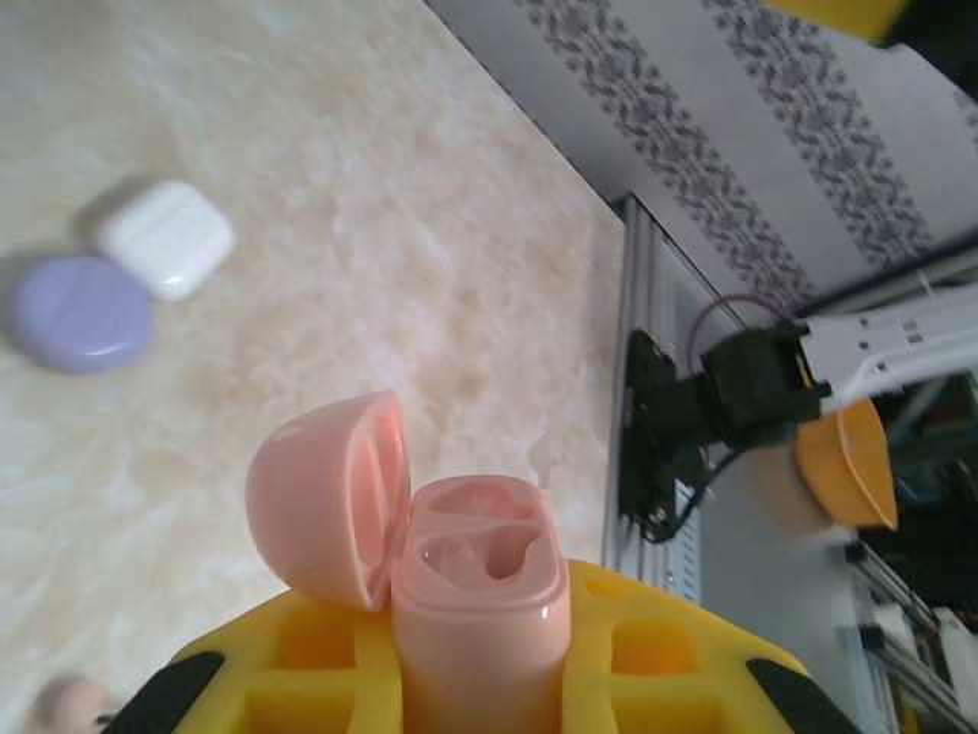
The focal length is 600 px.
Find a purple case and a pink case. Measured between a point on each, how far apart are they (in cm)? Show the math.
Purple case: pixel (81, 314), depth ~ 23.0 cm
Pink case: pixel (482, 598), depth ~ 6.0 cm
Difference across the image ~ 16.0 cm
Depth difference = 23.0 - 6.0 = 17.0 cm
Total distance = sqrt(difference across the image**2 + depth difference**2) = sqrt(16.0**2 + 17.0**2) = 23.3 cm
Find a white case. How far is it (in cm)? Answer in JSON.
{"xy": [165, 236], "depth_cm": 26.5}
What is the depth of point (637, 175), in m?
0.697
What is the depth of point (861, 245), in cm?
71.1
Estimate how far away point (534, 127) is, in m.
0.600
